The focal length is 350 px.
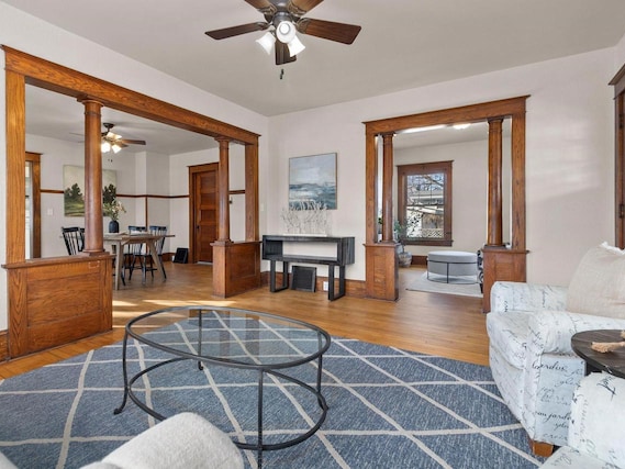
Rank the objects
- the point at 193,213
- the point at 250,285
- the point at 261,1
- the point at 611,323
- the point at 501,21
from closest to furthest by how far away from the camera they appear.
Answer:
1. the point at 611,323
2. the point at 261,1
3. the point at 501,21
4. the point at 250,285
5. the point at 193,213

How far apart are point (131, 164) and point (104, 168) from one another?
2.08 feet

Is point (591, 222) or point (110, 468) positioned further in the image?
point (591, 222)

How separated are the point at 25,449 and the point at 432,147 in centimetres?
812

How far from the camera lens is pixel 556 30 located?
311cm

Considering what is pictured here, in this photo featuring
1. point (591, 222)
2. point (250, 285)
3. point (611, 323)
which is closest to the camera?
point (611, 323)

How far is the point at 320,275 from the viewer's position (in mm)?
5095

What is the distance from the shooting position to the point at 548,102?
3.72 meters

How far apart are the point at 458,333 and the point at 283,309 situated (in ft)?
6.04

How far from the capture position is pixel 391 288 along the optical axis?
14.7ft

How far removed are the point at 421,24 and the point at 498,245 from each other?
2429 mm

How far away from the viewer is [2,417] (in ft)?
5.59

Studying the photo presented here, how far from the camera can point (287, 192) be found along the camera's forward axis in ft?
17.6

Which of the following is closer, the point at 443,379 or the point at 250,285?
the point at 443,379

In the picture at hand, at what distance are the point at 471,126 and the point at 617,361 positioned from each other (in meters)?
5.81

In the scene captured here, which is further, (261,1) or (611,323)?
(261,1)

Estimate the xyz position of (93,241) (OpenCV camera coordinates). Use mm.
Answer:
(-2012, 62, 3103)

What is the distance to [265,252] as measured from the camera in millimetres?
5180

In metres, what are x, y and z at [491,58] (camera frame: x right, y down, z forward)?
(1.82, -1.79, 3.63)

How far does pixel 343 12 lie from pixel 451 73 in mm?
1750

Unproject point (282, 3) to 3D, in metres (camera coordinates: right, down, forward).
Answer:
(-0.20, -1.53, 2.30)

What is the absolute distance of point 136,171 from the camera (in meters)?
7.91

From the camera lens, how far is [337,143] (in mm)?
4927
